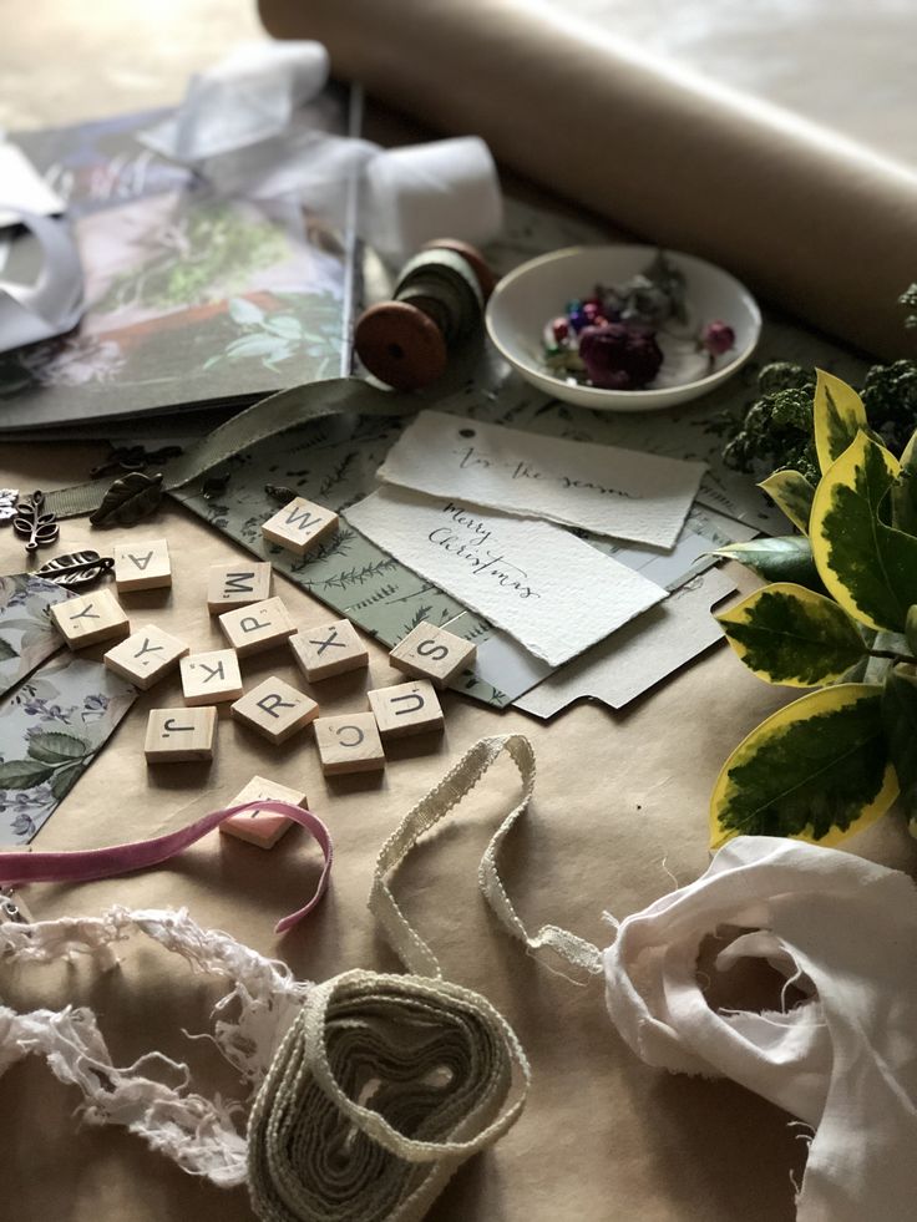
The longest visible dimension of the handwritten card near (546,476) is 4 inches.
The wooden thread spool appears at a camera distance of 23 inches.
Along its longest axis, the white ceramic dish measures 3 inches.
